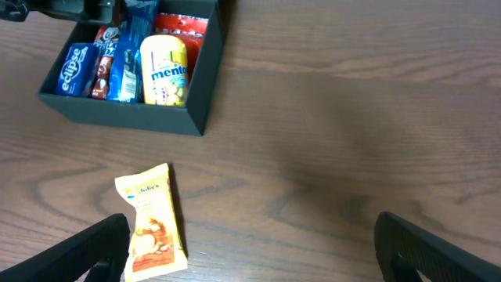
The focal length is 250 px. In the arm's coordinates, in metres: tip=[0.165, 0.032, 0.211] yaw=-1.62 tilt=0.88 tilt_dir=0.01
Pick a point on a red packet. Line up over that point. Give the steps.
Red packet: pixel (185, 27)
Where the gripper would land: (261, 252)
Gap right in the image ≈ -0.110 m
Gap up in the image ≈ 0.309 m
Image right, in the arm's axes = (cos(yaw), sin(yaw)) = (cos(-1.62), sin(-1.62)) = (-0.049, -0.999)
Image up, in the arm's axes = (-sin(yaw), cos(yaw)) = (0.999, -0.049)
Move = gap right × image right + gap up × image up = -0.110 × (-0.049, -0.999) + 0.309 × (0.999, -0.049) = (0.314, 0.095) m
Goal = tip + move = (0.165, 0.032) + (0.314, 0.095) = (0.479, 0.127) m
Length of the move = √(0.314² + 0.095²) = 0.328 m
Lined up to begin with (within 0.02 m)? 0.328 ≥ 0.02, so no
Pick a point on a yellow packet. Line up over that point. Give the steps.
Yellow packet: pixel (157, 258)
Where the gripper would land: (261, 252)
Gap right in the image ≈ -0.115 m
Gap up in the image ≈ -0.008 m
Image right, in the arm's axes = (cos(yaw), sin(yaw)) = (cos(-1.62), sin(-1.62)) = (-0.049, -0.999)
Image up, in the arm's axes = (-sin(yaw), cos(yaw)) = (0.999, -0.049)
Move = gap right × image right + gap up × image up = -0.115 × (-0.049, -0.999) + (-0.008) × (0.999, -0.049) = (-0.002, 0.115) m
Goal = tip + move = (0.165, 0.032) + (-0.002, 0.115) = (0.163, 0.147) m
Length of the move = √((-0.002)² + 0.115²) = 0.115 m
Lined up to begin with (within 0.02 m)? 0.115 ≥ 0.02, so no
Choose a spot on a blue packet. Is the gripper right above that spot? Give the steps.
Blue packet: pixel (79, 70)
Where the gripper would land: (261, 252)
Gap right in the image ≈ -0.233 m
Gap up in the image ≈ 0.212 m
Image right, in the arm's axes = (cos(yaw), sin(yaw)) = (cos(-1.62), sin(-1.62)) = (-0.049, -0.999)
Image up, in the arm's axes = (-sin(yaw), cos(yaw)) = (0.999, -0.049)
Move = gap right × image right + gap up × image up = -0.233 × (-0.049, -0.999) + 0.212 × (0.999, -0.049) = (0.223, 0.222) m
Goal = tip + move = (0.165, 0.032) + (0.223, 0.222) = (0.388, 0.254) m
Length of the move = √(0.223² + 0.222²) = 0.315 m
Lined up (within 0.02 m)? 0.315 ≥ 0.02, so no
